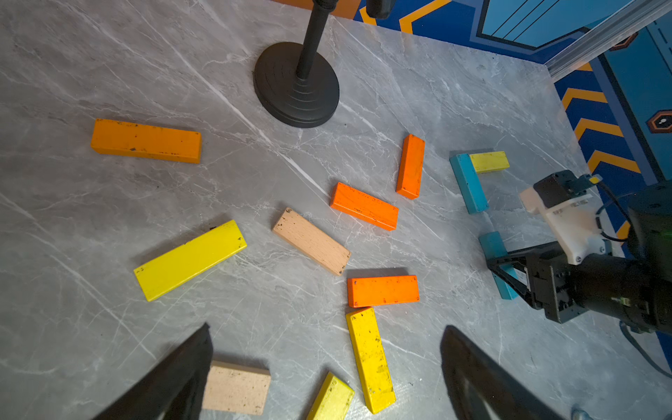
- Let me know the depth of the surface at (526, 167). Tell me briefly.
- I'd estimate 45.6 cm.
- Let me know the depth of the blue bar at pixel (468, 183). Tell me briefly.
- I'd estimate 36.6 cm.
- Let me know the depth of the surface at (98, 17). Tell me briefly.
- I'd estimate 25.5 cm.
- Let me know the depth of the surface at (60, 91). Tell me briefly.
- I'd estimate 22.6 cm.
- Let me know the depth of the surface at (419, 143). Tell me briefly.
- I'd estimate 35.3 cm.
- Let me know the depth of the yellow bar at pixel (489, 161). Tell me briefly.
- I'd estimate 39.8 cm.
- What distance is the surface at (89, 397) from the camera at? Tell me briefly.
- That's 18.2 cm.
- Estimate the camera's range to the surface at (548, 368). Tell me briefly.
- Around 34.7 cm.
